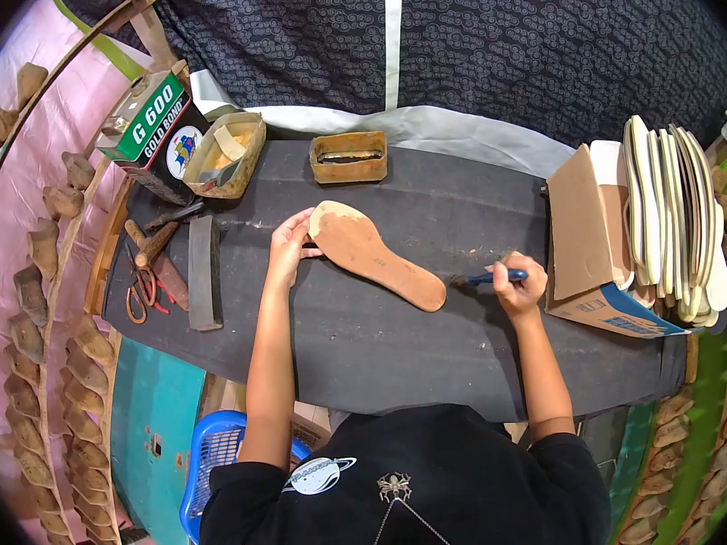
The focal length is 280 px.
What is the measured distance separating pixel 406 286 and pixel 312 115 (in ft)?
1.647

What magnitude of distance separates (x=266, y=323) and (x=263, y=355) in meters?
0.045

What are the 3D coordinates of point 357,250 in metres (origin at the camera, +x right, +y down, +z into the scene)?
(-0.009, -0.031, 0.405)

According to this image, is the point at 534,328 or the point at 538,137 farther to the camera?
the point at 538,137

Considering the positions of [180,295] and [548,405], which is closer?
[548,405]

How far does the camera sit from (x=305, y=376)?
39.2 centimetres

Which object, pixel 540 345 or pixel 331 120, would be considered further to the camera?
pixel 331 120

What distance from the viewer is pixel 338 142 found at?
455 millimetres

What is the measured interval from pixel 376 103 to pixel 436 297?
454 mm

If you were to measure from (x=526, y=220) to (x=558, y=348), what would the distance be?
24.8cm

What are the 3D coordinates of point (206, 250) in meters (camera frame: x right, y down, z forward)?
(-0.266, -0.038, 0.421)

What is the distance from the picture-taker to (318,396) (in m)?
0.382

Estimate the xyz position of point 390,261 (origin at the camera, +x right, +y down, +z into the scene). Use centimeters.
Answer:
(3.9, -1.6, 40.5)

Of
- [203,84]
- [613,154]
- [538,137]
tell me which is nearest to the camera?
[613,154]

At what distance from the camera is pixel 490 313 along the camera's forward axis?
410 mm

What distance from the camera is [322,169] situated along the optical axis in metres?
0.430

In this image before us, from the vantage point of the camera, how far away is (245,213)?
1.677ft

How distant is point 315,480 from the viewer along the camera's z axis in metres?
0.196

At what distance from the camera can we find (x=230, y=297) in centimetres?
43.2

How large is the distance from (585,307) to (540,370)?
0.391 ft

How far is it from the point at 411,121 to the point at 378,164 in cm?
32.5

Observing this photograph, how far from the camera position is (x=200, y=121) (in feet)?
1.391

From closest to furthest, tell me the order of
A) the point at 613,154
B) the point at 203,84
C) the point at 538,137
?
1. the point at 613,154
2. the point at 203,84
3. the point at 538,137
